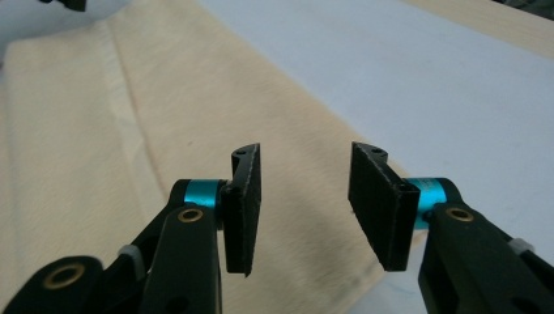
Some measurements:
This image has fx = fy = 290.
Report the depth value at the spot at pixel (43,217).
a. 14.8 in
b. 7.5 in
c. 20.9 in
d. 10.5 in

b

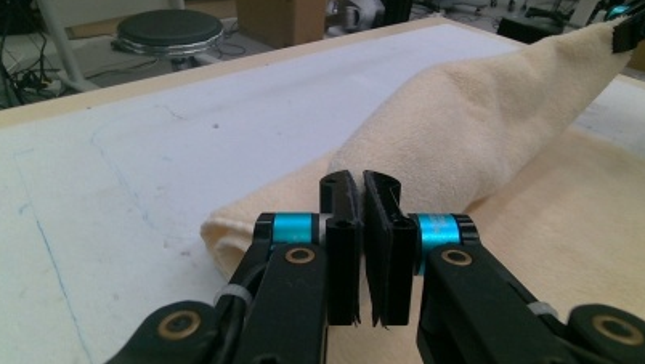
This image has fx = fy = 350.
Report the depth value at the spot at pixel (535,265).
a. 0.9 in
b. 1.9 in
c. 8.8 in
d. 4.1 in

c

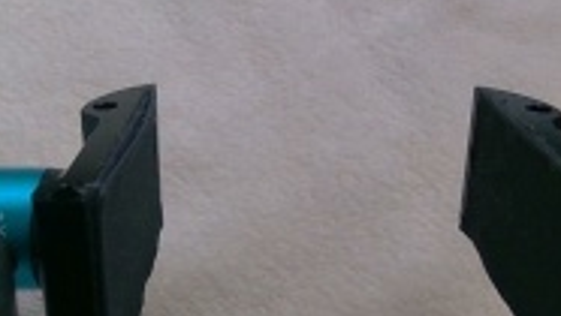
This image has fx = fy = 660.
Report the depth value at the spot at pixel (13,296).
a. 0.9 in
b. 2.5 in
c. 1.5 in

b

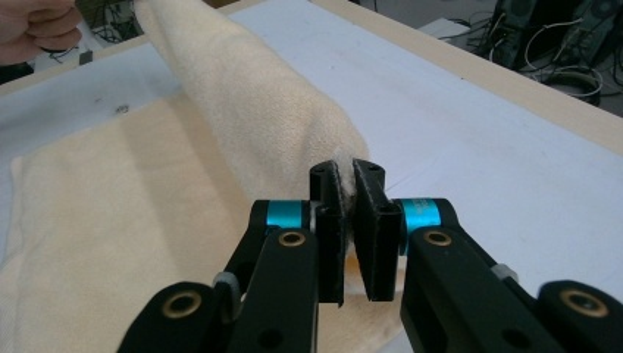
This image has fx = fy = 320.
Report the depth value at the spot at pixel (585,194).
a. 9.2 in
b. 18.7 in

a

